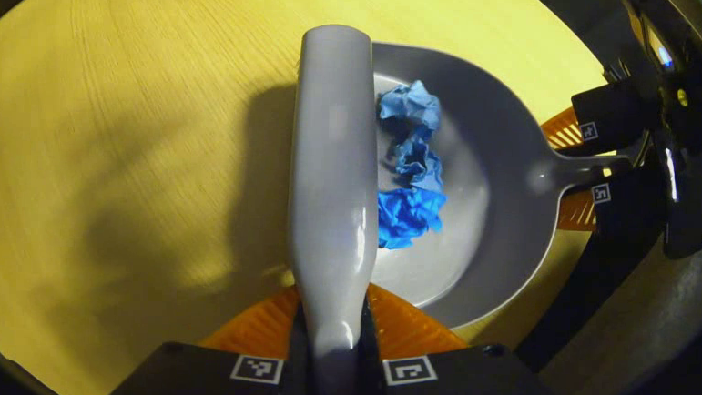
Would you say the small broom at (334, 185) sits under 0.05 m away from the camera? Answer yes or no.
no
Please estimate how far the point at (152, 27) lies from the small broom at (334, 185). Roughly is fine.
~0.24 m
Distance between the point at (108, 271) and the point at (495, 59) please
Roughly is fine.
~0.40 m
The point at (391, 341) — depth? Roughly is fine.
~0.09 m
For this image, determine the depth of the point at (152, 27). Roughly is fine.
~0.17 m
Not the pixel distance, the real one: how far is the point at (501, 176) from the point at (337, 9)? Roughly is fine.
~0.22 m
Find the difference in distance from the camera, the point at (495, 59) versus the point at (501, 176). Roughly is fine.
~0.06 m
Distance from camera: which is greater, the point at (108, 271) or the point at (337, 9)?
the point at (337, 9)
